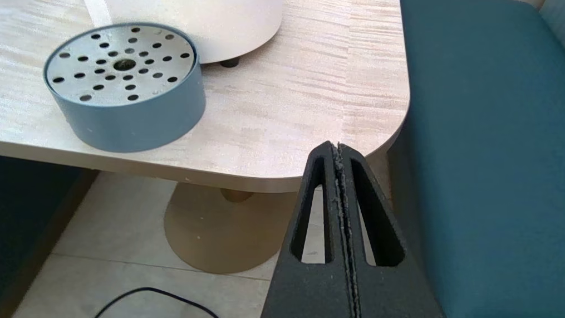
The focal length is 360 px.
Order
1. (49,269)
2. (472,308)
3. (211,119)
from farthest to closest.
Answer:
1. (49,269)
2. (472,308)
3. (211,119)

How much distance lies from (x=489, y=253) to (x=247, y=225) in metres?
0.655

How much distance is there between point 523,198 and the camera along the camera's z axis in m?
0.591

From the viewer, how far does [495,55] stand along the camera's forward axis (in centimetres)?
86.0

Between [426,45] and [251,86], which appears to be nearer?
[251,86]

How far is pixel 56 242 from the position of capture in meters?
0.992

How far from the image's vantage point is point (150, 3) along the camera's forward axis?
0.320 m

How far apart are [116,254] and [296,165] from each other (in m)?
0.870

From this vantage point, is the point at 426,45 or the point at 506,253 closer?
the point at 506,253

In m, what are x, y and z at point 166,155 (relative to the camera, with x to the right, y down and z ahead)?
(-0.096, -0.003, 0.301)

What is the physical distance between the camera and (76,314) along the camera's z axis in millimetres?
884

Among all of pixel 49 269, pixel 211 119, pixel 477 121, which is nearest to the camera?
pixel 211 119

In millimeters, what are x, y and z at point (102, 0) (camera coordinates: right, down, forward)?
(-158, -138, 324)

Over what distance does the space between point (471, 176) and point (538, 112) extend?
0.265m

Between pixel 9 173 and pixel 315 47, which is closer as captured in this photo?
pixel 315 47

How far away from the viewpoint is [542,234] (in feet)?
1.807

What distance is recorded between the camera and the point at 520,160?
2.115 ft

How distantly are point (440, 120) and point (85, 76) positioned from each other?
63.9 cm

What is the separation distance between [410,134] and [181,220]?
2.237 ft

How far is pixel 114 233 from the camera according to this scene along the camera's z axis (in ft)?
3.363

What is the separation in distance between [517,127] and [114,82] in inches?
28.96

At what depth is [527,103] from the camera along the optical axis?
74.5cm

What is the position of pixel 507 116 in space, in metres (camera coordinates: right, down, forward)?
(0.470, -0.089, 0.719)
